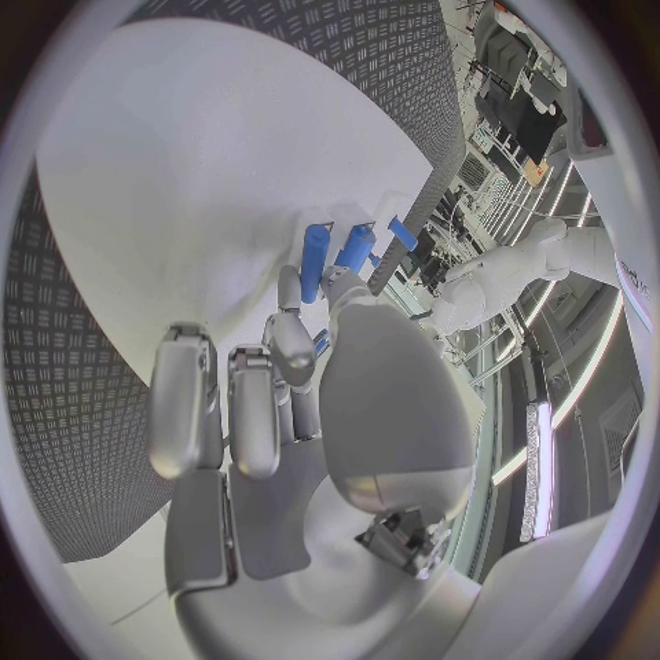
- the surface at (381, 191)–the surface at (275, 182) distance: 5 inches.
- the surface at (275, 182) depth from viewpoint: 3 inches.
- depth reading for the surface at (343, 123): 3 inches.
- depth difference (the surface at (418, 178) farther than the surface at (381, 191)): 2 inches.
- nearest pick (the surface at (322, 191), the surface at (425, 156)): The surface at (322, 191).
